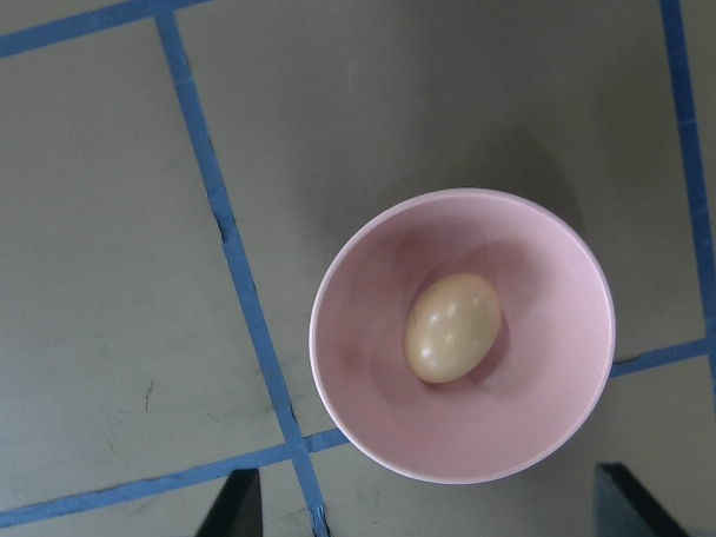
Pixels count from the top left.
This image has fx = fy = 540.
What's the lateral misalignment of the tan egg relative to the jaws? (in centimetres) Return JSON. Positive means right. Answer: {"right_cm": 2.3}
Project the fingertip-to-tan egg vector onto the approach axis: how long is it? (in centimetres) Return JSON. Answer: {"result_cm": 10.7}
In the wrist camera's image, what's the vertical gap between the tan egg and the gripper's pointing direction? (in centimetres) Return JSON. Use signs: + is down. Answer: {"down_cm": -2.8}
